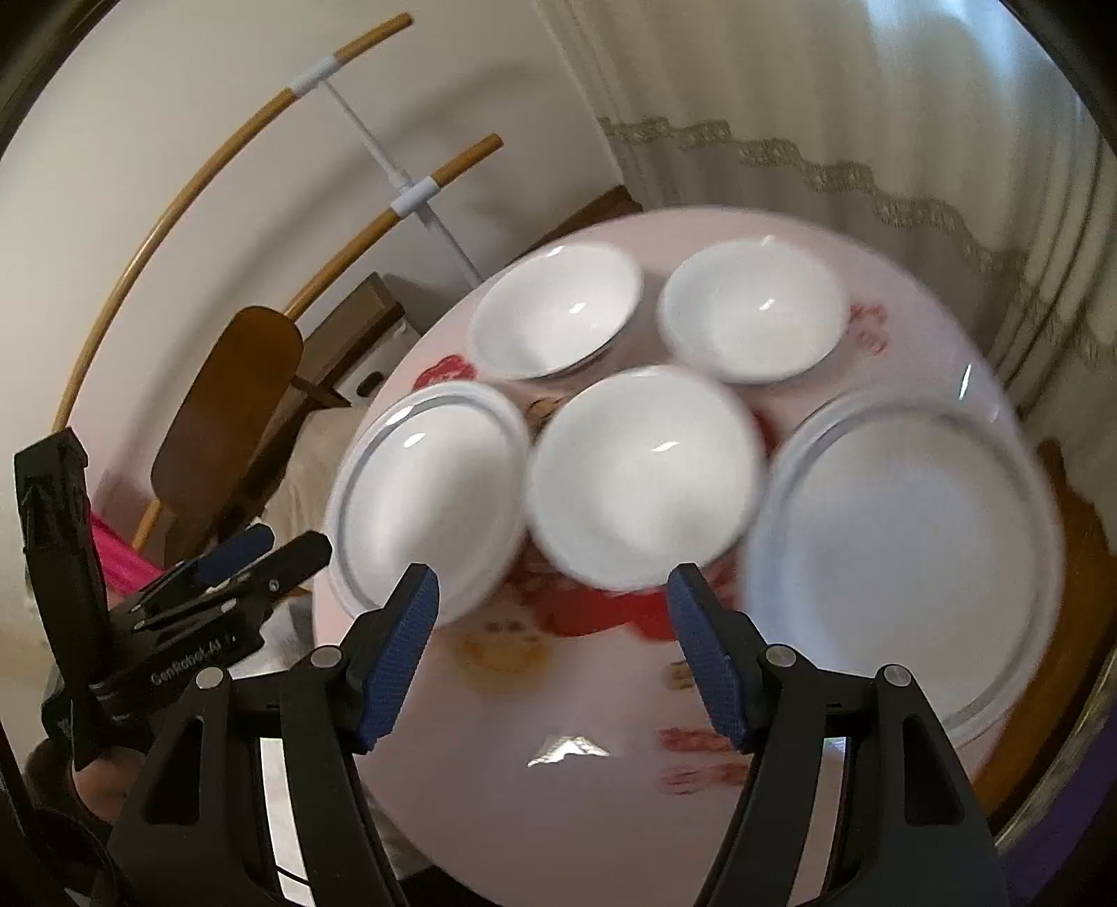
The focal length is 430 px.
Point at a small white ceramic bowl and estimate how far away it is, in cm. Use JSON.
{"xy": [643, 475], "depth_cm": 23.6}
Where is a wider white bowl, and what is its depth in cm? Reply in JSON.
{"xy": [558, 314], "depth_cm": 31.4}
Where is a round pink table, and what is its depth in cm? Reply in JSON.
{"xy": [558, 788], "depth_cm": 19.8}
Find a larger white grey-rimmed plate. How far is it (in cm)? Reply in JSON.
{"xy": [907, 558], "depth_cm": 16.0}
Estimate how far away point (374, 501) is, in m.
0.36
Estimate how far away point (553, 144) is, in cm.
128.7
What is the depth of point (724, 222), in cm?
33.4
